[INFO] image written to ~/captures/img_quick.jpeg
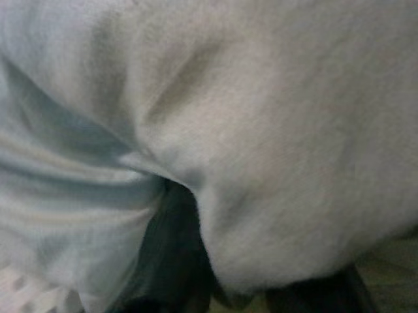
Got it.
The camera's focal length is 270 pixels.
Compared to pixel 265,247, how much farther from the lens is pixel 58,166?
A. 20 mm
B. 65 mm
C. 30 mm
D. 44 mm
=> C
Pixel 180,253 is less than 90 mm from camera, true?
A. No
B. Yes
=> B
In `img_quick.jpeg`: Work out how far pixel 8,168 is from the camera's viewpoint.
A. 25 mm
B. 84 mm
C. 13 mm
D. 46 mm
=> B
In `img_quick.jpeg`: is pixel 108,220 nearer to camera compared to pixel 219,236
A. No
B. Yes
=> A
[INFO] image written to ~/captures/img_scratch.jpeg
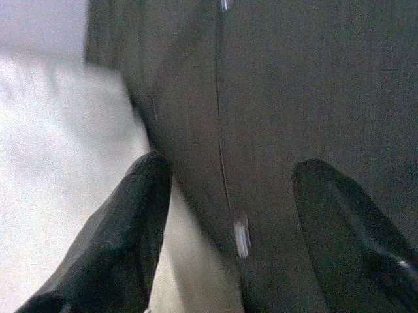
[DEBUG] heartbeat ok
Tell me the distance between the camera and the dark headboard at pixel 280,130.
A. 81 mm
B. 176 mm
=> B
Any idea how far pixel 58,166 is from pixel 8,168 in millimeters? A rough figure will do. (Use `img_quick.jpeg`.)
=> 16 mm.
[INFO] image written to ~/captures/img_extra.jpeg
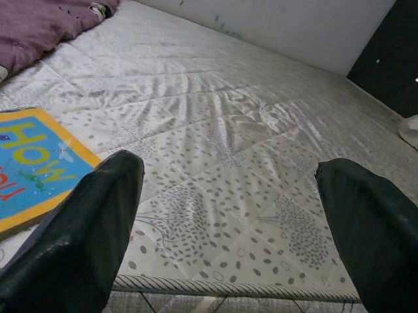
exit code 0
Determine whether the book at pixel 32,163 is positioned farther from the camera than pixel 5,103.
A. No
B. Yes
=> A
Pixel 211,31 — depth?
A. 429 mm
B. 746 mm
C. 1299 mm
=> C
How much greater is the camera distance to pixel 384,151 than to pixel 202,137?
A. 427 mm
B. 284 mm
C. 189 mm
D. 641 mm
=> B
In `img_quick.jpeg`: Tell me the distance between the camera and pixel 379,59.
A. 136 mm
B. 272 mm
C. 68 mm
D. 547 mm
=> C
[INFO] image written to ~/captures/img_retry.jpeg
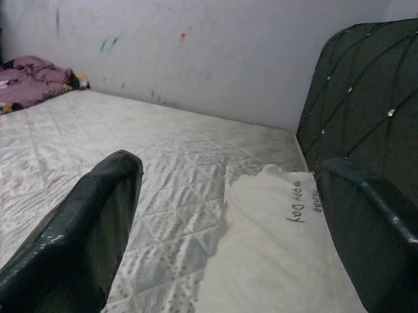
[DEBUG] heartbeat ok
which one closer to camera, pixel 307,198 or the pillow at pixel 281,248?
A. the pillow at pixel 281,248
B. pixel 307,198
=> A
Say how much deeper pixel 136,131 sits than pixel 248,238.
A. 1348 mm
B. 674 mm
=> B
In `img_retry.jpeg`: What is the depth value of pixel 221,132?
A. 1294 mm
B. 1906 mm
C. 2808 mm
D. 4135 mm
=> A
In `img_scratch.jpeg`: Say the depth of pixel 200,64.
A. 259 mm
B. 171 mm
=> A
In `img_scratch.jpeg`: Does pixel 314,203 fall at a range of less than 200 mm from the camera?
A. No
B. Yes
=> B
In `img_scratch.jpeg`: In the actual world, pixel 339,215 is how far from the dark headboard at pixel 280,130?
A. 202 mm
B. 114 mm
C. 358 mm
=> B
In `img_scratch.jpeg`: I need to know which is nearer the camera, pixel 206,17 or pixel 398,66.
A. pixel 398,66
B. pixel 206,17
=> A
